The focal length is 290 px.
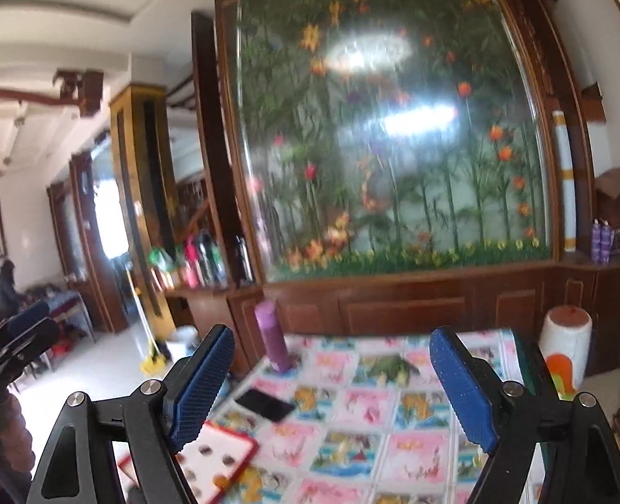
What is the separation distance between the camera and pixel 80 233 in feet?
9.973

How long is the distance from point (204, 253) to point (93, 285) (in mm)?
2480

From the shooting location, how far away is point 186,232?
2.355 meters

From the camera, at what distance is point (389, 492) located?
0.370 m

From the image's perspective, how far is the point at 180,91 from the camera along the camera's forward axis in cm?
306.9

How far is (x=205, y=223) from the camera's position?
7.542 ft

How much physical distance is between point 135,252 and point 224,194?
1.112 m

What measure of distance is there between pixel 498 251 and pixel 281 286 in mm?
1294

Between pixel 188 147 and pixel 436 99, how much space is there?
477.9 cm

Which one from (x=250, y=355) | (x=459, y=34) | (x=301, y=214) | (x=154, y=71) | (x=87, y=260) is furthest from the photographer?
(x=87, y=260)

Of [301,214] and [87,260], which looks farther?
[87,260]

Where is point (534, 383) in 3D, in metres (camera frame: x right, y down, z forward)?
(0.534, 0.321, 0.489)

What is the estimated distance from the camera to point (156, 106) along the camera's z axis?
7.142ft

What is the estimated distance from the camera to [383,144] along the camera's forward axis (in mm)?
1408

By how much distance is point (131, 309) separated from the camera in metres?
3.948

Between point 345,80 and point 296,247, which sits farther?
point 296,247

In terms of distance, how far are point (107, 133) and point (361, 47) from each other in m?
2.907

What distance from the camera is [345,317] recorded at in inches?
65.60

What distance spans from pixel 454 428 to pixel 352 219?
1252mm

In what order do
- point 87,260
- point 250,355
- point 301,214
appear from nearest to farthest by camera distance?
point 301,214 < point 250,355 < point 87,260

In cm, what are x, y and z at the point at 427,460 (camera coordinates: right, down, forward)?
(21.6, 40.2, 41.6)

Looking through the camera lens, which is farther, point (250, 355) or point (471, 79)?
point (250, 355)

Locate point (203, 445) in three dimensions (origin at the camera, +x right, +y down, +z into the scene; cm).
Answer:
(-25.9, 45.5, 54.2)
